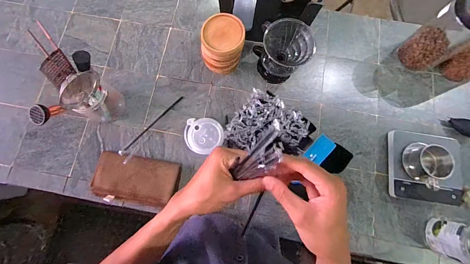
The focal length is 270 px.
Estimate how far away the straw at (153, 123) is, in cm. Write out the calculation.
Endpoints: (119, 153), (183, 96)
Physical size ≈ 22.1 cm
Size in pixels = √((183 − 119)² + (153 − 96)²) = 86 px
Distance = focal length × physical size / size in pixels = 270 × 22.1 / 86 = 69.4 cm
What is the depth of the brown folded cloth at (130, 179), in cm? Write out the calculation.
Endpoints: (94, 171), (177, 187)
Physical size ≈ 20.1 cm
Size in pixels = √((177 − 94)² + (187 − 171)²) = 85 px
Distance = focal length × physical size / size in pixels = 270 × 20.1 / 85 = 63.8 cm
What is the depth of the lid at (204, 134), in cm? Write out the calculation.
Endpoints: (183, 136), (225, 136)
Physical size ≈ 10.3 cm
Size in pixels = 225 − 183 = 42 px
Distance = focal length × physical size / size in pixels = 270 × 10.3 / 42 = 66.2 cm
